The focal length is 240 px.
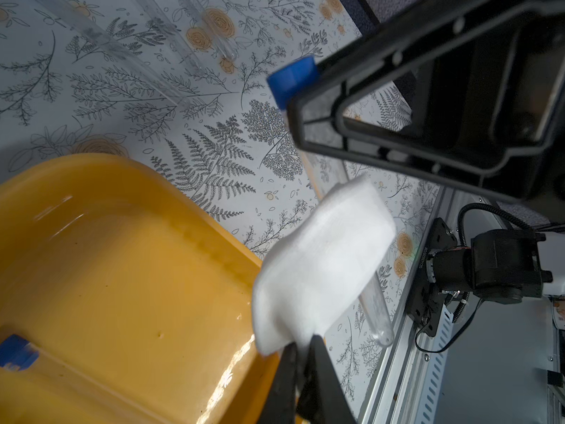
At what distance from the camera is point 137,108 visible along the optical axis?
0.798 ft

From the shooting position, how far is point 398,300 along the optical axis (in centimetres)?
35.1

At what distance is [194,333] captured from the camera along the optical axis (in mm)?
221

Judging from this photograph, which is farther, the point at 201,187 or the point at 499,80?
the point at 201,187

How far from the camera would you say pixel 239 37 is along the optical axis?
31.9 cm

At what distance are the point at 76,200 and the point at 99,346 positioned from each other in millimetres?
104

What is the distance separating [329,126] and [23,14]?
0.305 m

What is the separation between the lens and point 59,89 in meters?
0.219

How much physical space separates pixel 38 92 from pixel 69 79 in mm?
25

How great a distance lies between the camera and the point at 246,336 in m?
0.241

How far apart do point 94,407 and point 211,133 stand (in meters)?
0.238

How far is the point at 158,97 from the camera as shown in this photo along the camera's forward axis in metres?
0.255

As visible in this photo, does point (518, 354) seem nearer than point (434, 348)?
No

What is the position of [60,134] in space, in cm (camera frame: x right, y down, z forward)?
(-18.2, -6.0, 21.2)

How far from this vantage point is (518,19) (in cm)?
5.6

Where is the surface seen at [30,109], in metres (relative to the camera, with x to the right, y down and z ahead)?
(-0.200, -0.077, 0.207)

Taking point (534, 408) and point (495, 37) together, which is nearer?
point (495, 37)

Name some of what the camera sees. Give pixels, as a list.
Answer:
- folded white cloth [321,264]
- clear blue-capped test tube [376,311]
